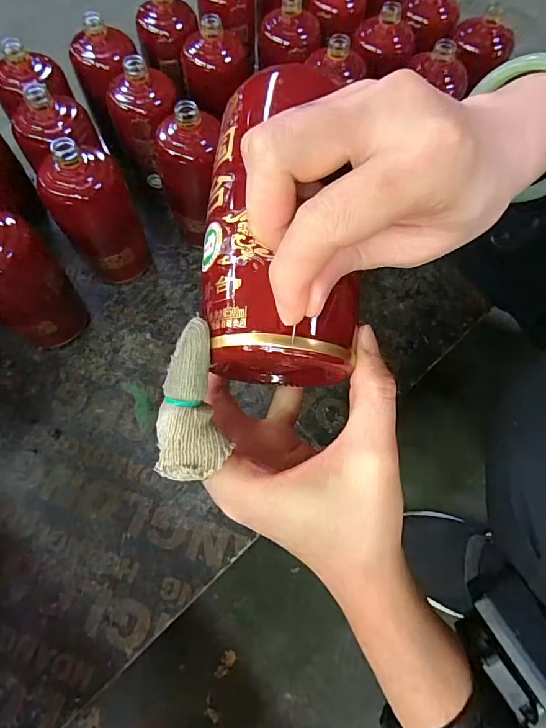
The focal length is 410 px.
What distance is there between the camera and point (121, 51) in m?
0.471

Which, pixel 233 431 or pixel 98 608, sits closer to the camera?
pixel 233 431

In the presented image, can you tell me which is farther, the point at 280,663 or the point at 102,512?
the point at 280,663

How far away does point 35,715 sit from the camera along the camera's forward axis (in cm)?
38.7

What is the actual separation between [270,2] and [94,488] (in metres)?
0.710

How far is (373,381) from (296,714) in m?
0.447

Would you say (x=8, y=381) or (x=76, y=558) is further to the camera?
(x=8, y=381)

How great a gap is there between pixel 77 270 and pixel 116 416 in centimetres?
21.4

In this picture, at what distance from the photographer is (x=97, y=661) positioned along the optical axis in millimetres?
398

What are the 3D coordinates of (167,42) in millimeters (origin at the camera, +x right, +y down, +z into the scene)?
(-140, -423, 489)

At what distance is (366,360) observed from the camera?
19.4cm

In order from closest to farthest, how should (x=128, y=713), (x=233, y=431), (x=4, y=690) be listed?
1. (x=233, y=431)
2. (x=4, y=690)
3. (x=128, y=713)

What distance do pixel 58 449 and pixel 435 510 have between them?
1.485ft

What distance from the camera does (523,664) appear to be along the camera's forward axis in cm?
22.0

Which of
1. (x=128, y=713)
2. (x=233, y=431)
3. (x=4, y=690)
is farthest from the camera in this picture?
(x=128, y=713)

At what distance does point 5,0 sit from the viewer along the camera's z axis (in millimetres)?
912

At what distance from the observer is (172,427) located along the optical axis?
6.89 inches

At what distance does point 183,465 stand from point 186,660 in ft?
1.351

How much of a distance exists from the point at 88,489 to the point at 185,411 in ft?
1.089

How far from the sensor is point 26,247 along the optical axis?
380 mm

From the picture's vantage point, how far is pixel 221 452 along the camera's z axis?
0.596 feet

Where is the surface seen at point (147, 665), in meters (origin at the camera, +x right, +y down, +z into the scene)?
(-0.134, 0.313, 0.480)

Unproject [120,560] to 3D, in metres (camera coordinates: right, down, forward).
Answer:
(-0.150, 0.185, 0.428)
